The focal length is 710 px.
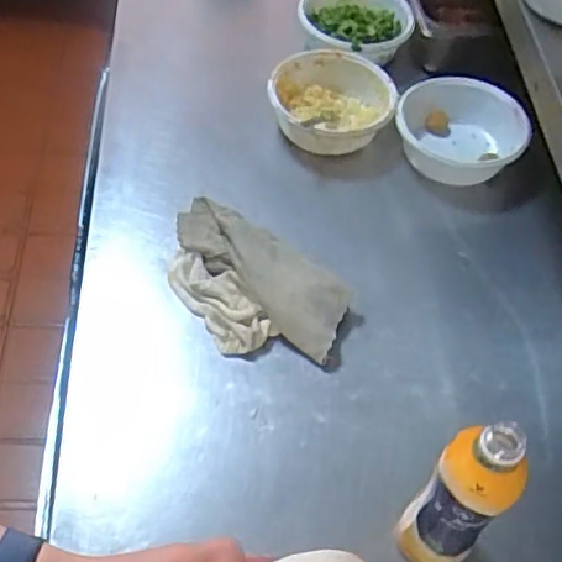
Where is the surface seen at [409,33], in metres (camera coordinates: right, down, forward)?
(0.190, -0.364, 1.095)

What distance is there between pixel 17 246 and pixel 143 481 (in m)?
1.305

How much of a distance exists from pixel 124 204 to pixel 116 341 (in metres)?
0.195

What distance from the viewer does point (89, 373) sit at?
0.767 meters

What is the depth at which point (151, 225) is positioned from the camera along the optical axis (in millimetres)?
883

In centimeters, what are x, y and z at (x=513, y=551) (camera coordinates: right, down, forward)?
(21.8, 25.4, 65.7)

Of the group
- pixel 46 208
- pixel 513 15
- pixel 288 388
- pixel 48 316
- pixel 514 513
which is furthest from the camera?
pixel 46 208

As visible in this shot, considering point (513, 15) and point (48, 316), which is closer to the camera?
point (513, 15)

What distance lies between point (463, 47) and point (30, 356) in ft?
3.859

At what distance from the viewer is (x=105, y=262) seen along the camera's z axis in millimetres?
852

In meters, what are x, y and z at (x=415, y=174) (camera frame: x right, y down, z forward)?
(0.186, -0.146, 1.008)

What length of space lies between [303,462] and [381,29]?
2.493 ft

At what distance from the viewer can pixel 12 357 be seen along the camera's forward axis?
1655mm

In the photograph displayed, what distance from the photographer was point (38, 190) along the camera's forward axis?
1.966m

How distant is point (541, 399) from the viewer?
75.3 centimetres

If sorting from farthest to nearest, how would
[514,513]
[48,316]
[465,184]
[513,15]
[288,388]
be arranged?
[48,316] > [513,15] > [465,184] > [288,388] > [514,513]

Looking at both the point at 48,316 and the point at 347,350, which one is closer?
the point at 347,350

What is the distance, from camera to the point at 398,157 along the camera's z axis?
1011mm

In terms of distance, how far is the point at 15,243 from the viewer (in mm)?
1837

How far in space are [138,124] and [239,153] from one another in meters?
0.155

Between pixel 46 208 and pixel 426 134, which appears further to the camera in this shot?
pixel 46 208

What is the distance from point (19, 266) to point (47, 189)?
0.294 meters

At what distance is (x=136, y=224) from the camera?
34.85 inches
